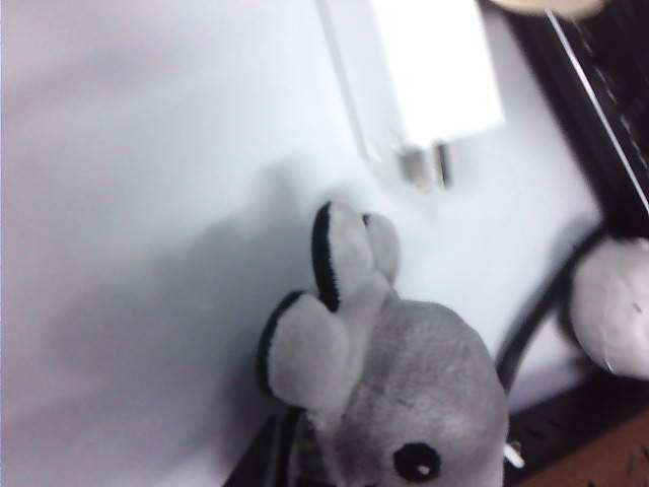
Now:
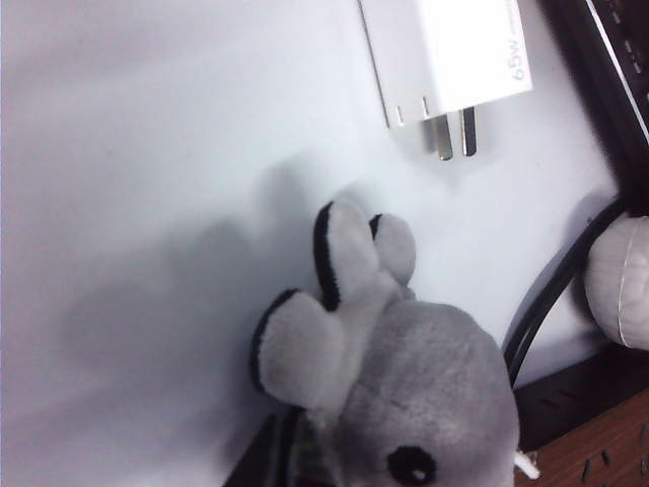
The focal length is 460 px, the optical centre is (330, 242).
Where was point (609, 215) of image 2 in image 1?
[594, 240]
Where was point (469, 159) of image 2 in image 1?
[444, 188]
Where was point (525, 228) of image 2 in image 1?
[507, 255]
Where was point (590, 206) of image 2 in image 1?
[574, 231]
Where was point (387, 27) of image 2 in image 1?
[358, 63]
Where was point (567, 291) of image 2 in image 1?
[552, 319]
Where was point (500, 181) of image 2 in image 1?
[479, 208]
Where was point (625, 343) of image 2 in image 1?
[611, 370]
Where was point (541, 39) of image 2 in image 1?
[516, 69]
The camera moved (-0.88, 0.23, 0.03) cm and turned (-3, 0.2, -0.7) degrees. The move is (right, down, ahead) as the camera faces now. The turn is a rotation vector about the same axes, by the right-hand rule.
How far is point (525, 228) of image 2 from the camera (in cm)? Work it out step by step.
In image 1: (507, 255)
Lens distortion: small
Without the rotation = (507, 255) rotated by (3, -0.2, 0.7) degrees = (505, 233)
Disparity in x = 505 - 525 = -20 px
Pixels from centre = 505 - 330 = 175 px
Depth = (focal length · move right - pixels from centre · move ahead) / disparity = (460 · (-0.88) - 175 · 0.03) / (-20) = (-404.8 - 5.25) / (-20) = -410.05 / (-20) = 20.5 cm
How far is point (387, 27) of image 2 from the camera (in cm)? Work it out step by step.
In image 1: (358, 63)
Lens distortion: small
Without the rotation = (358, 63) rotated by (3, -0.2, 0.7) degrees = (359, 35)
Disparity in x = 359 - 387 = -28 px
Pixels from centre = 359 - 330 = 29 px
Depth = (focal length · move right - pixels from centre · move ahead) / disparity = (460 · (-0.88) - 29 · 0.03) / (-28) = (-404.8 - 0.87) / (-28) = -405.67 / (-28) = 14.5 cm
